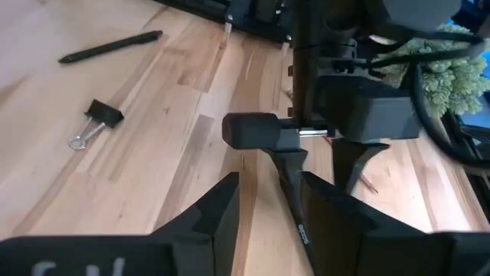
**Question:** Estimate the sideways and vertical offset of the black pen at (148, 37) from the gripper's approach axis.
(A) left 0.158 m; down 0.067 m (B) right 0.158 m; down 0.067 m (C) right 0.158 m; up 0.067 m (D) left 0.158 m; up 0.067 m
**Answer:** D

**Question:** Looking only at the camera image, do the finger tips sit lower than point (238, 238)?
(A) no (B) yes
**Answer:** A

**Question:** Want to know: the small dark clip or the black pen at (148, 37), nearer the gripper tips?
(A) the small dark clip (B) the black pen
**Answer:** A

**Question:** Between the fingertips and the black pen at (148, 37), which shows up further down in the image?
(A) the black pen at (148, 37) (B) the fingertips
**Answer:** B

